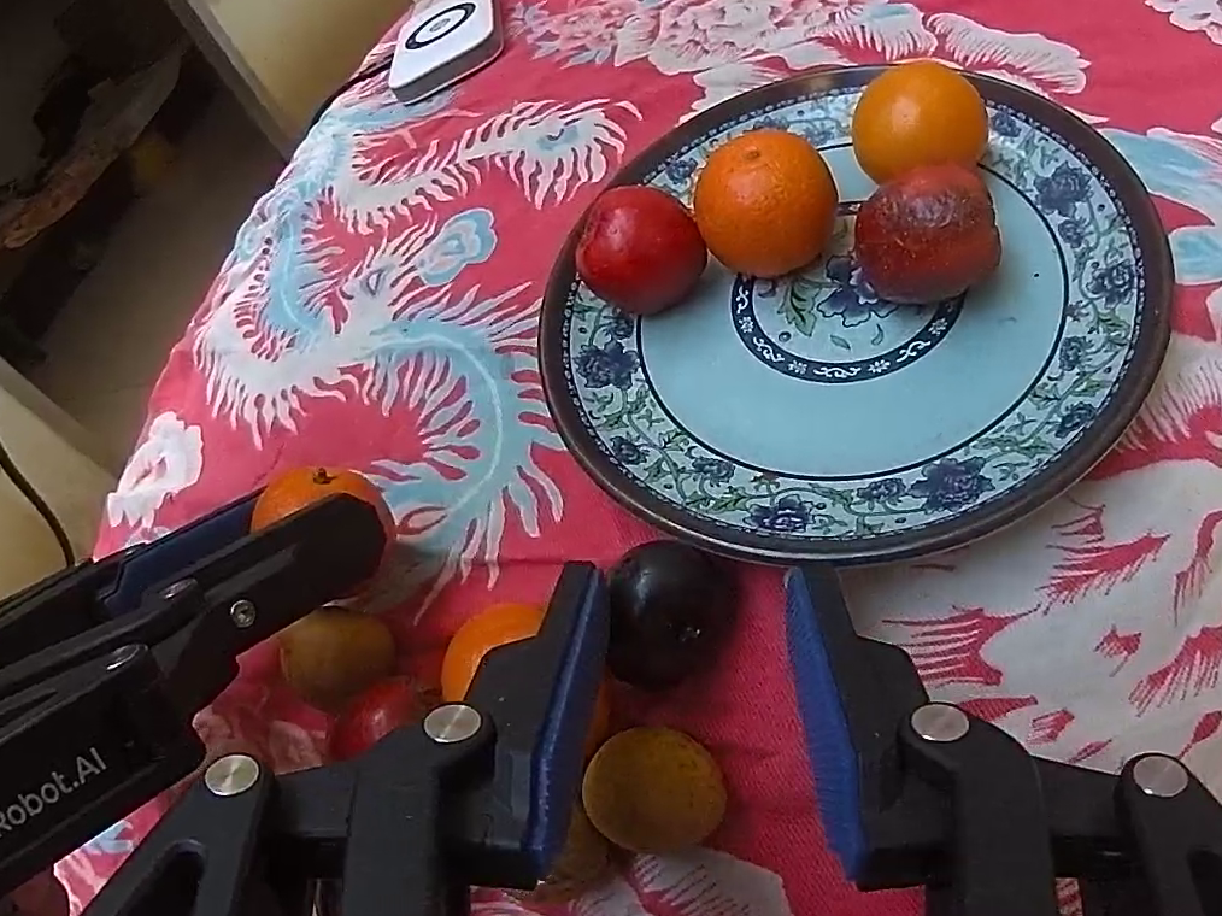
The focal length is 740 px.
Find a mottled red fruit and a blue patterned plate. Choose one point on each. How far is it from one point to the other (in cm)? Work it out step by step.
Mottled red fruit: pixel (923, 233), depth ≈ 14.0 cm
Blue patterned plate: pixel (789, 417), depth ≈ 15.7 cm
Gap in the image plane ≈ 4.5 cm
Depth gap = 15.7 - 14.0 = 1.7 cm
Distance = √(gap in the image plane² + depth gap²) = √(4.5² + 1.7²) = 4.8 cm
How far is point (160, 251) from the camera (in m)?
1.780
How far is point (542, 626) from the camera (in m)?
0.100
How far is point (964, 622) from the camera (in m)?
0.125
